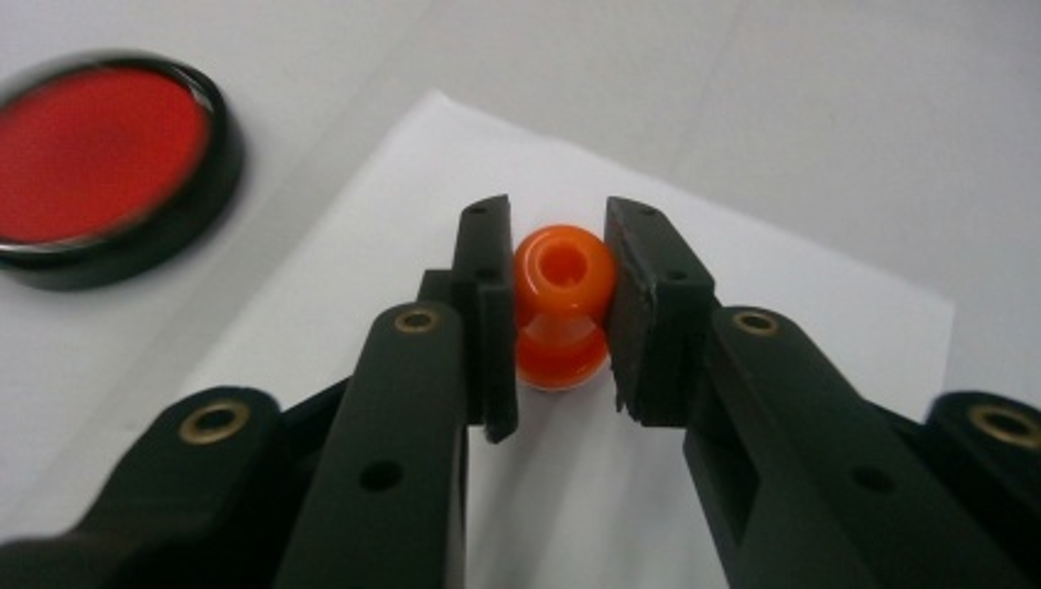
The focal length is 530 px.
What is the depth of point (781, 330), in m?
0.075
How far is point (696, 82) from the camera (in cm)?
15.8
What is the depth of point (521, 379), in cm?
11.0
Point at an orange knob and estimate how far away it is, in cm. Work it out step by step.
Pixel: (561, 261)
Endpoints: (564, 227), (564, 388)
Size in the image = 388 - 227 = 161 px
Actual size ≈ 3.3 cm
Depth = focal length × actual size / size in the image = 530 × 3.3 / 161 = 10.9 cm
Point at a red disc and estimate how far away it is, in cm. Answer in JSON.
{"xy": [101, 131], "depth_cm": 13.4}
